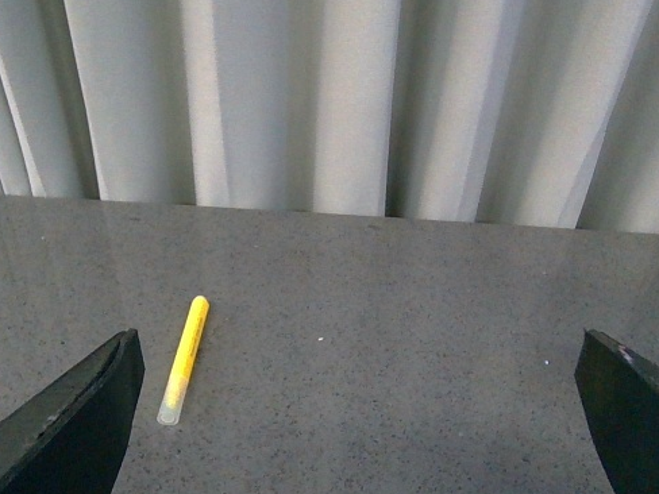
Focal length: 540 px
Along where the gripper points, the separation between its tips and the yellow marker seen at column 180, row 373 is 0.232 m.
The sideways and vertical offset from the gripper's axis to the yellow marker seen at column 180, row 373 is 0.105 m to the left and 0.230 m down.
